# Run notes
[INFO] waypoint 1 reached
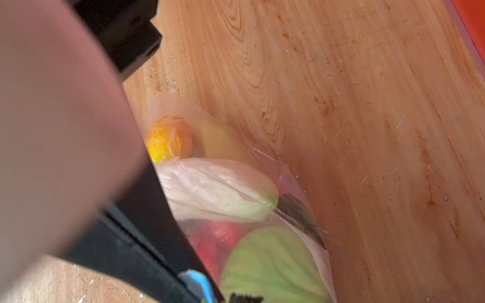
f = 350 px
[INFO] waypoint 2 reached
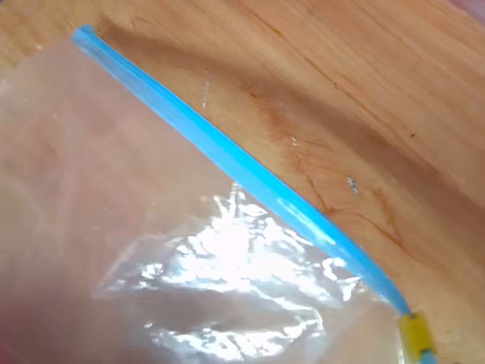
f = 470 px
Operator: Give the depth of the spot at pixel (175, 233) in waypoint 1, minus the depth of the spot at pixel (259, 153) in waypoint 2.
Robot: -17.0 centimetres.
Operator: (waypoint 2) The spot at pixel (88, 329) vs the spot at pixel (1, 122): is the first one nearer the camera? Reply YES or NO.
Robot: YES.
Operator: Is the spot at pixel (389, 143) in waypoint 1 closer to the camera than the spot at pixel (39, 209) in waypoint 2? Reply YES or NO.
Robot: NO.
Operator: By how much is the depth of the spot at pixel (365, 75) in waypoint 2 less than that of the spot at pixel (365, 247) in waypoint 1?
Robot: 15.0 centimetres.
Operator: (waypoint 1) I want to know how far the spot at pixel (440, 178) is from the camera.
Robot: 46.9 centimetres.
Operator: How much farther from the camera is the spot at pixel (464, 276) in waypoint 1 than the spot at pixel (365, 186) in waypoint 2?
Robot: 18.0 centimetres.
